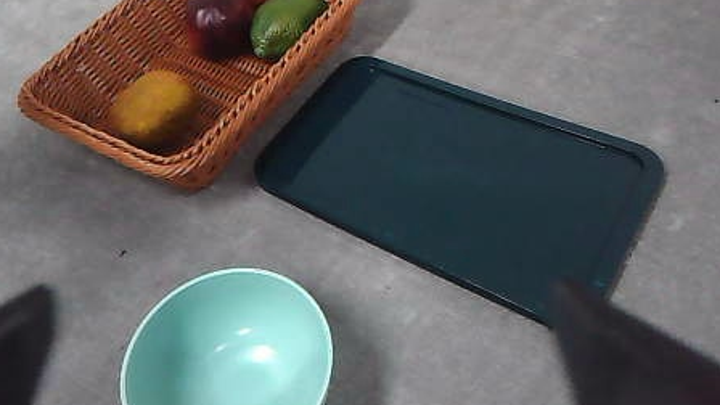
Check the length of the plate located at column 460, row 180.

approximately 26.9 cm

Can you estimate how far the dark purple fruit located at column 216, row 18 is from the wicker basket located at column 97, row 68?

approximately 11.3 cm

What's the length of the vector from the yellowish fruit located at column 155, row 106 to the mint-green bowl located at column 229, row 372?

approximately 20.6 cm

